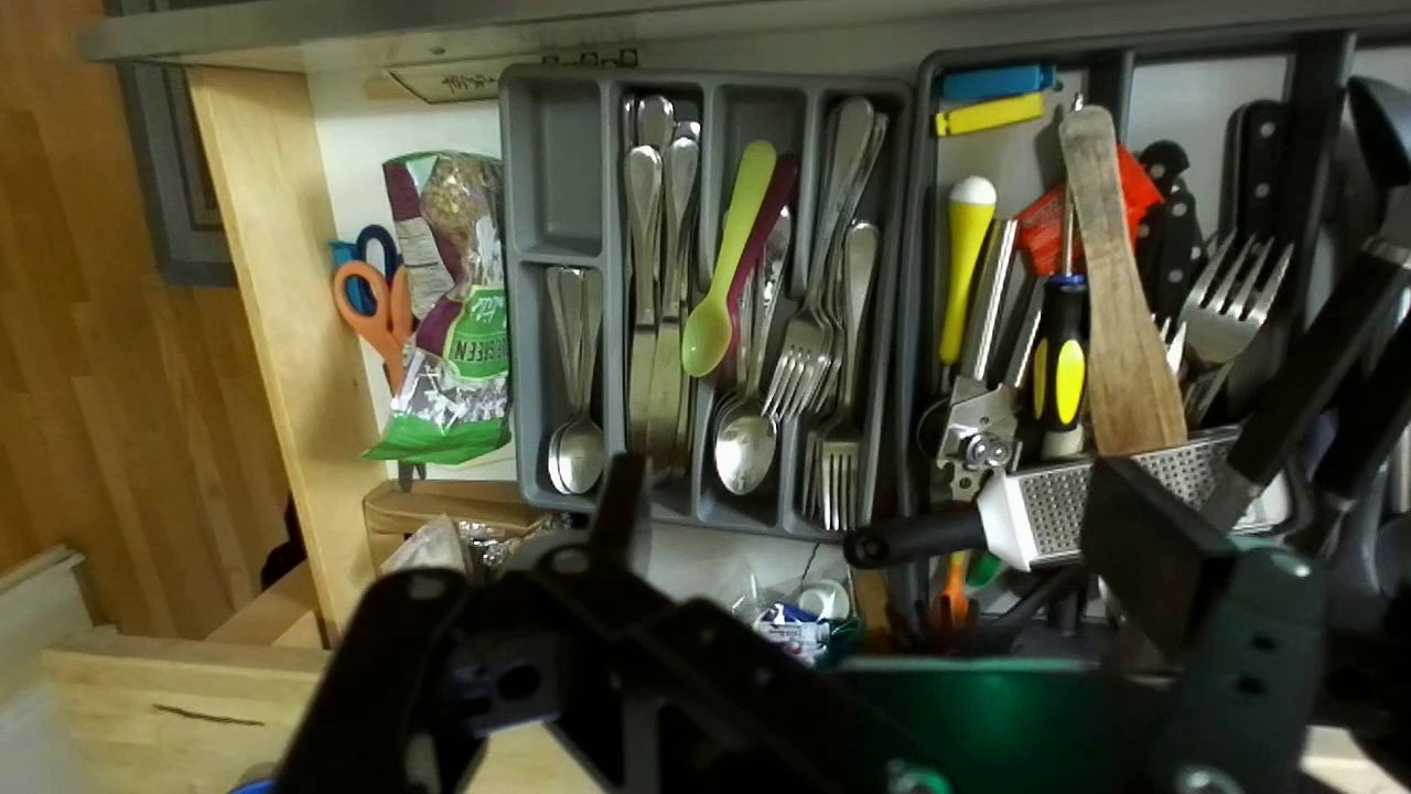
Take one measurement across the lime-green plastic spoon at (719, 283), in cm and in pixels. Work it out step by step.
Actual size ≈ 15.7 cm
Edge pixels: (696, 376), (755, 142)
Size in pixels = √((755 − 696)² + (376 − 142)²) = 241 px
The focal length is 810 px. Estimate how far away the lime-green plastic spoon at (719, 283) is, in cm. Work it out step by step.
Depth = focal length × actual size ÷ size in pixels = 810 × 15.7 ÷ 241 = 52.8 cm
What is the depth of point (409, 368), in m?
0.518
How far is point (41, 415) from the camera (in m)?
1.818
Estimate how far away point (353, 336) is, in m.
0.627
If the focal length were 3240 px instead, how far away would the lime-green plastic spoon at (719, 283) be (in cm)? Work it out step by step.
Depth = focal length × actual size ÷ size in pixels = 3240 × 15.7 ÷ 241 = 211.1 cm
